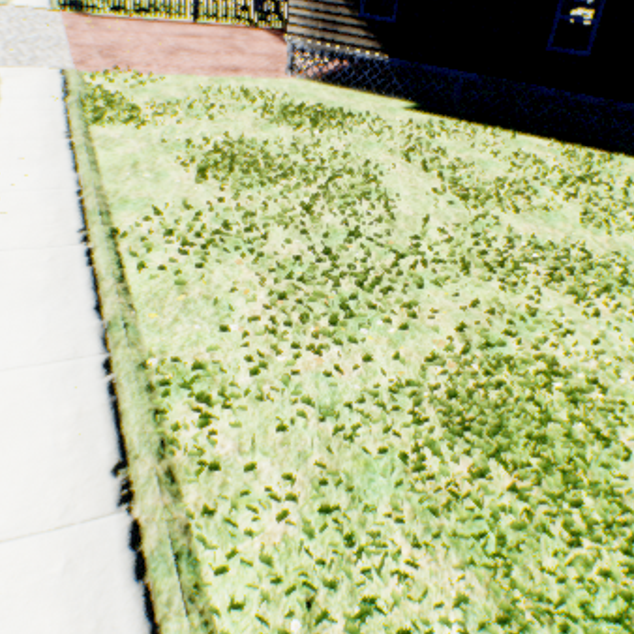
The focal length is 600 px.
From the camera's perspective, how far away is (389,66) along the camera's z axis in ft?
52.0

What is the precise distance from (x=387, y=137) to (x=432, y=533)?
1013cm

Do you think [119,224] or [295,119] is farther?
[295,119]

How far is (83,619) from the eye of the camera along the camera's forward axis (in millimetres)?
3718

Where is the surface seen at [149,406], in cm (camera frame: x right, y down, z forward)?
(-139, 71, 522)

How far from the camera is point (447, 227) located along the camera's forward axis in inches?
359

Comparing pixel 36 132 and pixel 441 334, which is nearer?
pixel 441 334

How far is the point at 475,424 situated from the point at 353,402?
1.12 meters

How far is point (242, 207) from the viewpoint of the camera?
8.84 metres

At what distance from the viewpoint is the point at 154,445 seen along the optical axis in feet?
15.9

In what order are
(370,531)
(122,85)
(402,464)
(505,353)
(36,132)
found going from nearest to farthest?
1. (370,531)
2. (402,464)
3. (505,353)
4. (36,132)
5. (122,85)

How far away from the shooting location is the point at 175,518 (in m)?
4.36

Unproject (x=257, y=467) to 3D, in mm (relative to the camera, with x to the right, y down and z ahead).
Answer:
(-444, 1145, 4862)

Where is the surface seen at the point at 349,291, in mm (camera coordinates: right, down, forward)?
(410, -335, 7210)

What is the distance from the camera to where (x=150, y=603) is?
383 cm

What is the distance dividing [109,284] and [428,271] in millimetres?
3926

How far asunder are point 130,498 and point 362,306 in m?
3.38

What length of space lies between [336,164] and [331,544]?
8080 millimetres

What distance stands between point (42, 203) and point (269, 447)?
5204mm

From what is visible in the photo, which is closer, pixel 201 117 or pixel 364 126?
pixel 201 117

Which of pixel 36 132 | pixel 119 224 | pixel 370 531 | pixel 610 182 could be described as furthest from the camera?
pixel 610 182

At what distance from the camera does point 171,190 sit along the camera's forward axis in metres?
9.19

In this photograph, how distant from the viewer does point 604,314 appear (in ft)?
24.2
